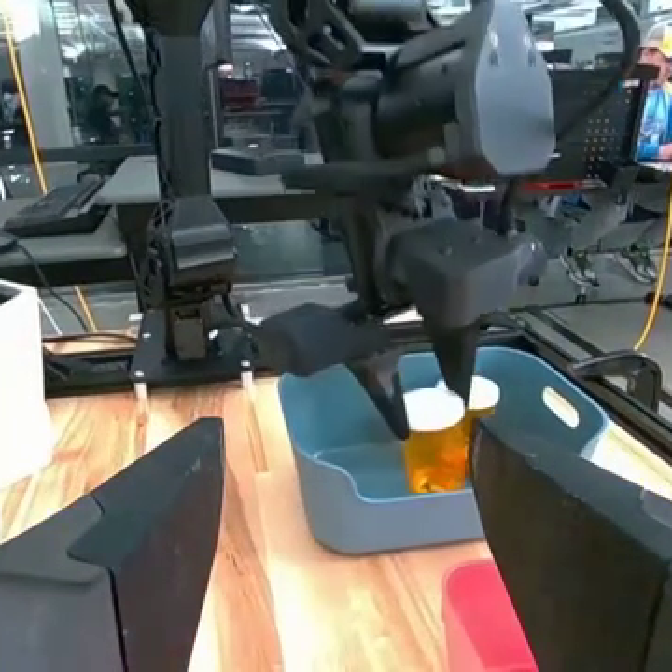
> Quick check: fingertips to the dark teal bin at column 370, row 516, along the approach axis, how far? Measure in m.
0.210
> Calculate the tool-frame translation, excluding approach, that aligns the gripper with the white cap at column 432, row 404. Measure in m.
0.081 right, 0.136 down
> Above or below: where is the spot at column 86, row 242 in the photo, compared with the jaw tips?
above
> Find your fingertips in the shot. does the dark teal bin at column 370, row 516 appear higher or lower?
lower
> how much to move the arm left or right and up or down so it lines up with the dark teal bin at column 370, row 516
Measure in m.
0.032 right, 0.175 down
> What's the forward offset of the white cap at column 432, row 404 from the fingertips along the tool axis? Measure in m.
0.283
